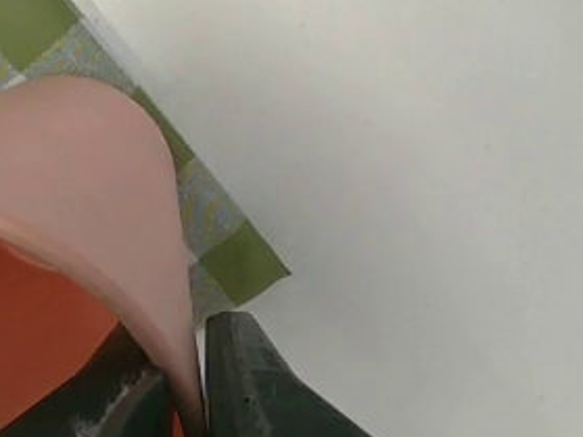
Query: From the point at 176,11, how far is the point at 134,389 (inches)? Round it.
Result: Best guess: 6 in.
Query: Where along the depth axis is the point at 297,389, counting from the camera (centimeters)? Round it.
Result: Roughly 10 cm from the viewpoint.
